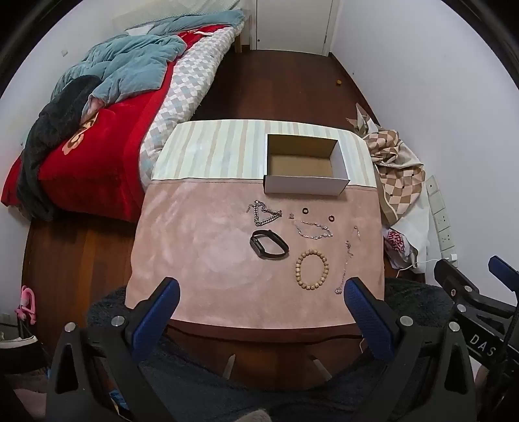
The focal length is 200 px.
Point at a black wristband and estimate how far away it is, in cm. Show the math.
Position in the image: (255, 242)
Edges: (254, 231), (281, 258)
Size in the image = sqrt((281 - 254)**2 + (258 - 231)**2) = 38 px
Actual size ~ 7.5 cm
Distance = focal length * actual size / size in the image = 200 * 7.5 / 38 = 39.5 cm
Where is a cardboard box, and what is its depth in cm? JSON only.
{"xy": [300, 164], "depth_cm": 46.8}
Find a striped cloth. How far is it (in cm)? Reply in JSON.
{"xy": [211, 148], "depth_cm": 48.5}
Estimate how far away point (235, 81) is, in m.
1.337
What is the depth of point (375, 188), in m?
0.451
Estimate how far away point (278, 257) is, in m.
0.384
